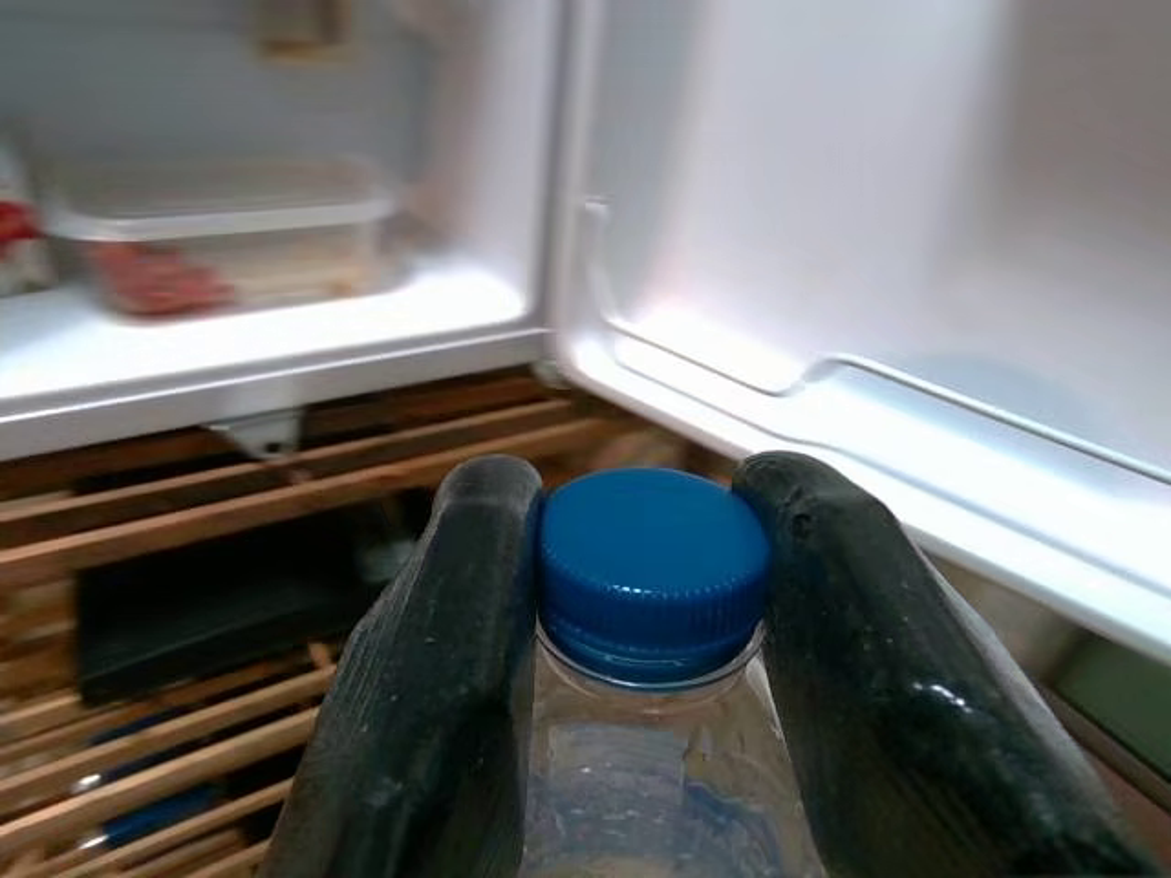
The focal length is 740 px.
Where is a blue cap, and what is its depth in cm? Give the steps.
Pixel: (654, 573)
Edge pixels: (540, 577), (767, 577)
Apparent span = 767 - 540 = 227 px
Physical span: about 2.5 cm
Distance = focal length * physical span / apparent span = 740 * 2.5 / 227 = 8.1 cm
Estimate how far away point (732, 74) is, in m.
0.33
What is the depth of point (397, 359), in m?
0.44
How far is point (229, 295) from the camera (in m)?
0.43
